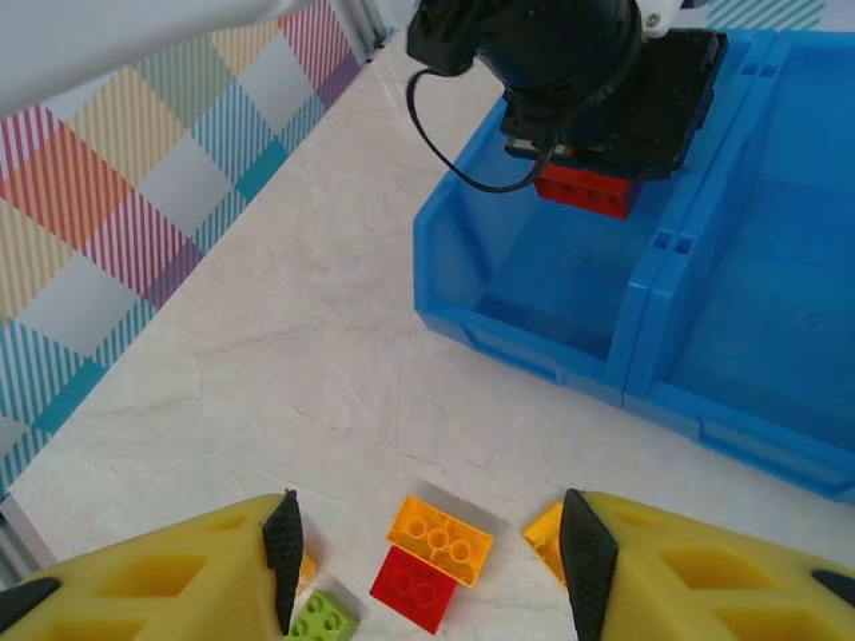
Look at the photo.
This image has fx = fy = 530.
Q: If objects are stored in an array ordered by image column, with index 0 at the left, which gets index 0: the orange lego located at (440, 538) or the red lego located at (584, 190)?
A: the orange lego
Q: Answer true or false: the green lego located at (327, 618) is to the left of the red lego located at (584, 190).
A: true
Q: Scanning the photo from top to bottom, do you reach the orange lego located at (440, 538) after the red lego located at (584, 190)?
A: yes
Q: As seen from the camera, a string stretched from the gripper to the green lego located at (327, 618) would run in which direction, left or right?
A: left
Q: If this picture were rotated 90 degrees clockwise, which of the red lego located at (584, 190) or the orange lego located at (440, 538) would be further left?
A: the orange lego
